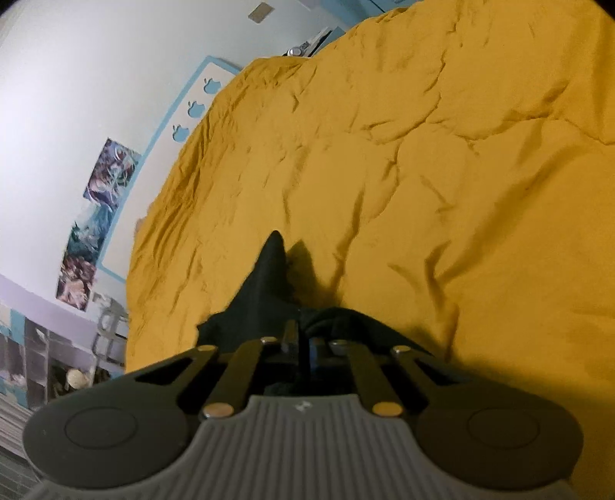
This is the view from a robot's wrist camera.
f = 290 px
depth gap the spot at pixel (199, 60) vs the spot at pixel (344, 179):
3.6 feet
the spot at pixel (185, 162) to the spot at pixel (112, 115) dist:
2.4 feet
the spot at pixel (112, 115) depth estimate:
4.4 feet
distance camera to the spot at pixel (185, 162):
4.4 feet
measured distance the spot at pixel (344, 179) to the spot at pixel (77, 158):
6.5 feet
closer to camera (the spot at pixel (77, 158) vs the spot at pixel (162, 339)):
The spot at pixel (162, 339)
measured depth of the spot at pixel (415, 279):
0.6 feet
